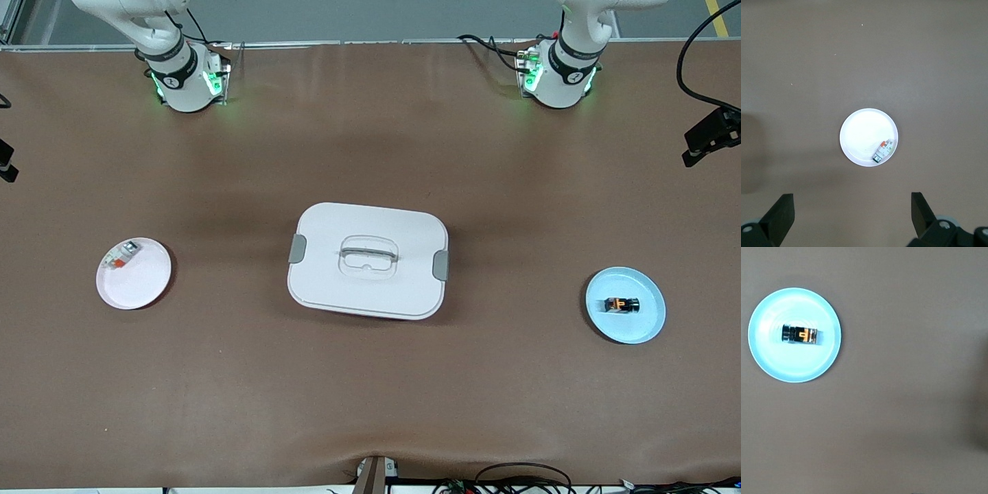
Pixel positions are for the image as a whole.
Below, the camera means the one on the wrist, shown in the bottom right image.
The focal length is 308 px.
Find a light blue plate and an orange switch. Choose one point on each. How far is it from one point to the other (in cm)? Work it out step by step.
Light blue plate: pixel (769, 358), depth ~ 62.6 cm
Orange switch: pixel (799, 334), depth ~ 58.9 cm
Difference in the image plane ~ 7.8 cm
Depth difference = 62.6 - 58.9 = 3.7 cm
Total distance = sqrt(difference in the image plane**2 + depth difference**2) = sqrt(7.8**2 + 3.7**2) = 8.6 cm
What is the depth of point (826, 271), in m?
0.61
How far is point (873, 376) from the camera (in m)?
0.63
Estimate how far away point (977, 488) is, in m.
0.66
